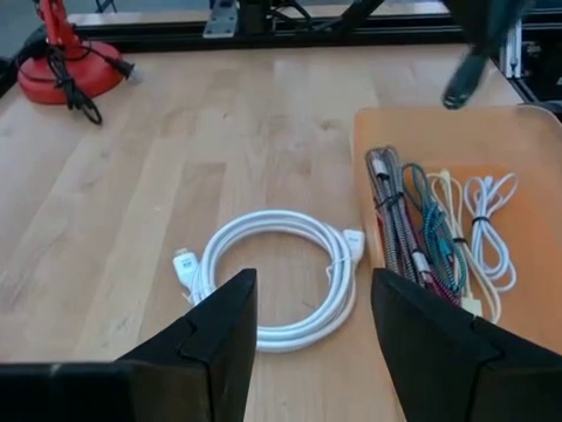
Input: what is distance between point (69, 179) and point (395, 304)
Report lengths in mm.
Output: Somewhere around 426 millimeters.
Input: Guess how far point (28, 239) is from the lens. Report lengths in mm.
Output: Looks like 361 millimeters.
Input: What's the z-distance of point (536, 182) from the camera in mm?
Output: It's roughly 386 millimeters from the lens.
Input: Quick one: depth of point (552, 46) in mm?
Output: Roughly 616 millimeters from the viewpoint.
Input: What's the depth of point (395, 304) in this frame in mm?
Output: Somewhere near 88 millimeters.
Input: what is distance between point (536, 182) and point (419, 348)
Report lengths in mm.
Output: Just about 391 millimeters.
